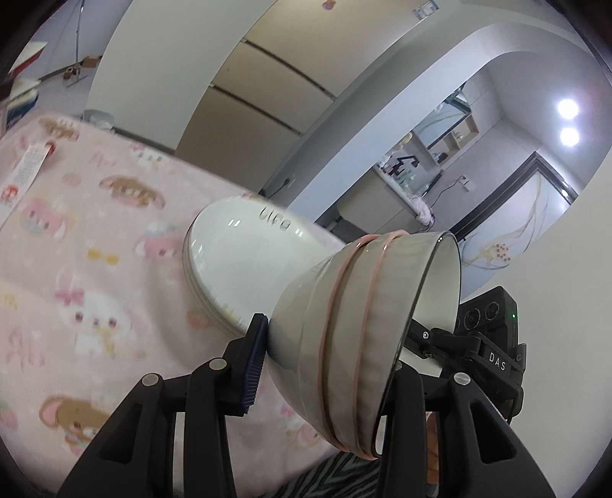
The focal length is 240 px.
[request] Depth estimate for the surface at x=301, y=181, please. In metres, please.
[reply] Approximately 1.45 metres
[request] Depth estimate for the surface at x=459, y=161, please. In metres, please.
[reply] Approximately 1.80 metres
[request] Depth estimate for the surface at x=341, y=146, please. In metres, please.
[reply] Approximately 1.23 metres
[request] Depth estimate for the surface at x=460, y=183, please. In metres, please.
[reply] Approximately 1.76 metres
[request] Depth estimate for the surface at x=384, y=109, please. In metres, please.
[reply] Approximately 1.04 metres
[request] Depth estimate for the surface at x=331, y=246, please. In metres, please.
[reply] Approximately 0.49 metres
